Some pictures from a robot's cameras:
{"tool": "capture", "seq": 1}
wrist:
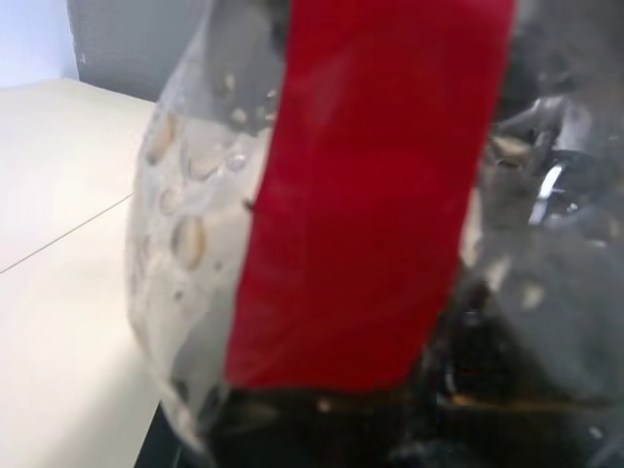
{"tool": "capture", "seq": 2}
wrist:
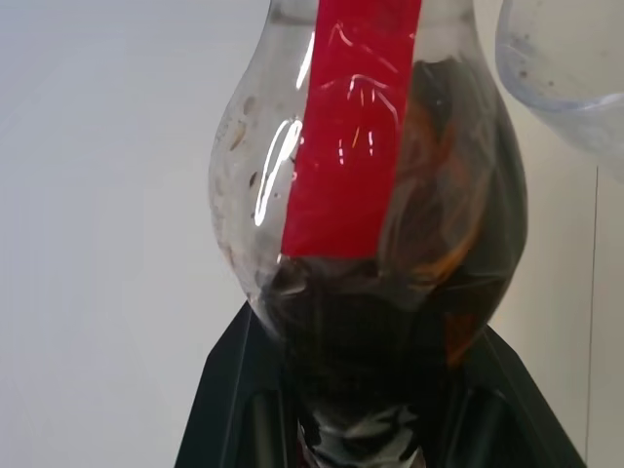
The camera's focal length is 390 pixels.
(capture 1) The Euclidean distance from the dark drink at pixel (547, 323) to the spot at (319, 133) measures 0.063 meters.
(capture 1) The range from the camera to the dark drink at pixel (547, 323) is 0.075 meters.
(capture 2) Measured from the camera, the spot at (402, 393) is 0.063 meters away.
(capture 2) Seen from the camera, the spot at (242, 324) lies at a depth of 0.072 meters.
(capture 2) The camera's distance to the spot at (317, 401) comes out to 0.064 meters.
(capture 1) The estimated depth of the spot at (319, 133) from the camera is 0.091 meters.
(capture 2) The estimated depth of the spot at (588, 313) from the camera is 0.218 meters.
